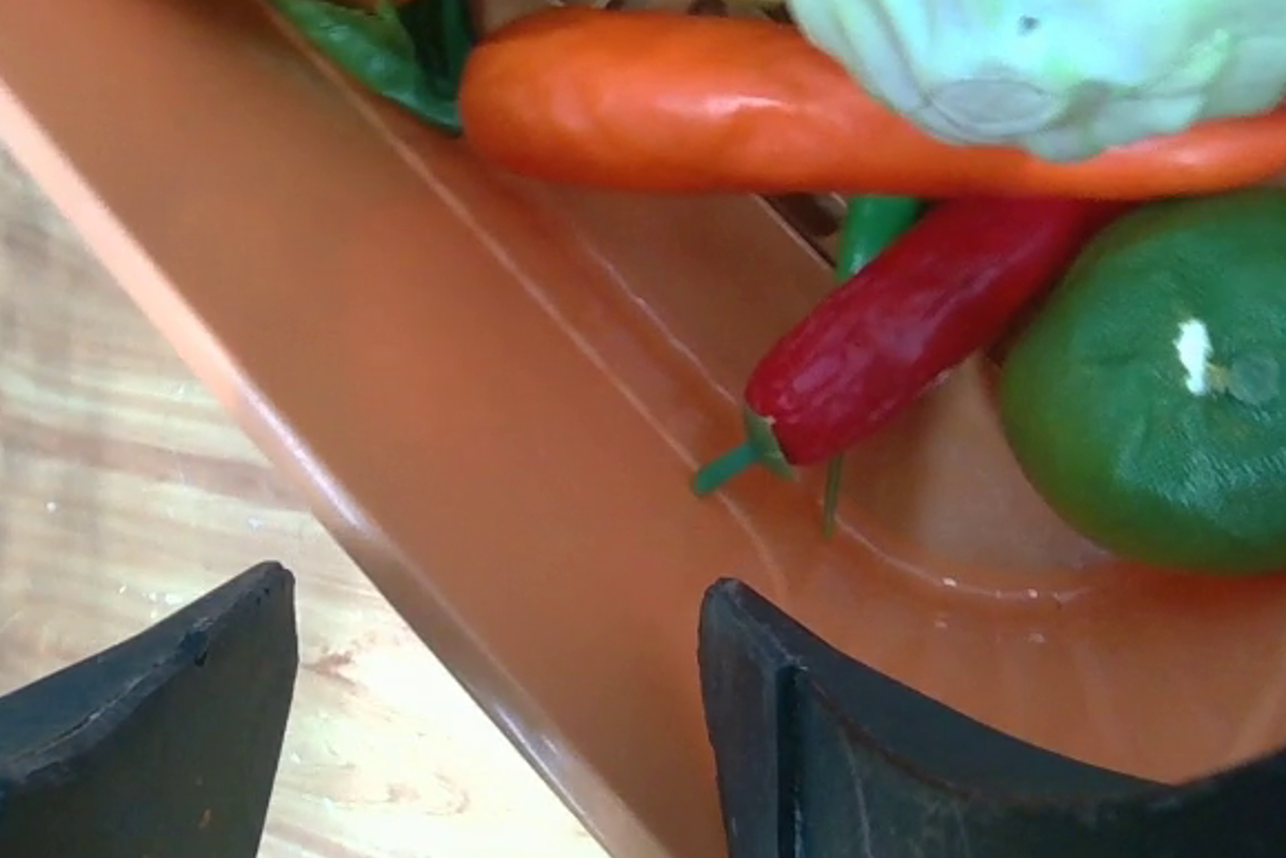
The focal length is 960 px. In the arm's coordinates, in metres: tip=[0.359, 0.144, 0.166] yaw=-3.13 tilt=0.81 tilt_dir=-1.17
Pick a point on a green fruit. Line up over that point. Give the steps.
Green fruit: pixel (1238, 372)
Spot straight below the gripper: (494, 591)
Gap right in the image ≈ 0.111 m
Gap up in the image ≈ 0.032 m
Image right, in the arm's axes = (cos(yaw), sin(yaw)) = (cos(-3.13), sin(-3.13)) = (-1.000, -0.012)
Image up, in the arm's axes = (-sin(yaw), cos(yaw)) = (0.012, -1.000)
Move = gap right * image right + gap up * image up = 0.111 * (-1.000, -0.012) + 0.032 * (0.012, -1.000) = (-0.111, -0.033) m
Target = tip + move = (0.359, 0.144) + (-0.111, -0.033) = (0.248, 0.111) m
Length of the move = sqrt((-0.111)^2 + (-0.033)^2) = 0.116 m
Lined up already (within 0.02 m)? 0.116 >= 0.02, so no
